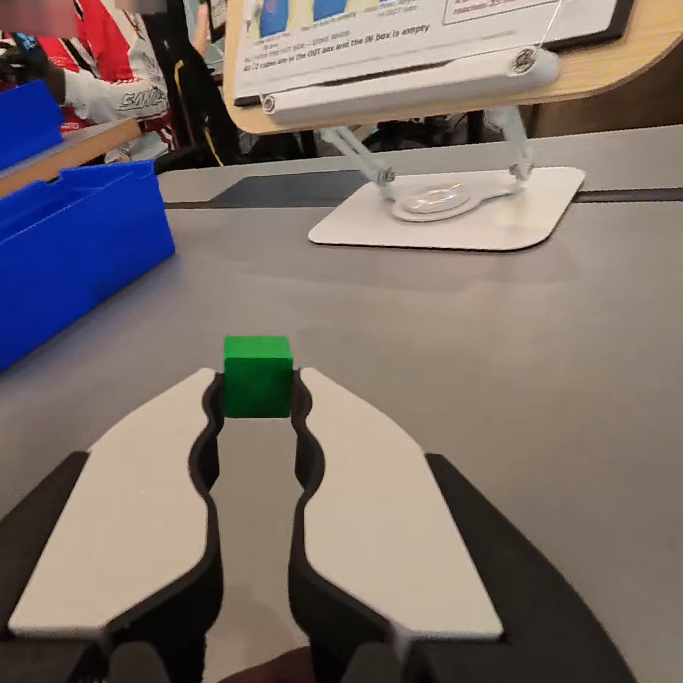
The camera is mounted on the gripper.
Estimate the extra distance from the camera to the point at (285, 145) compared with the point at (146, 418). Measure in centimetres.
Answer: 279.5
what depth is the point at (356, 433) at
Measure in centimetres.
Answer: 10.0
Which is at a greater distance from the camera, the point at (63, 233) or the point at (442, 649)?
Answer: point at (63, 233)
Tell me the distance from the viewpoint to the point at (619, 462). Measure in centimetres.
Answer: 23.2
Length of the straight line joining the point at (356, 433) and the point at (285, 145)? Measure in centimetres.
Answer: 303.6
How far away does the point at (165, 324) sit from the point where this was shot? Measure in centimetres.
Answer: 42.0
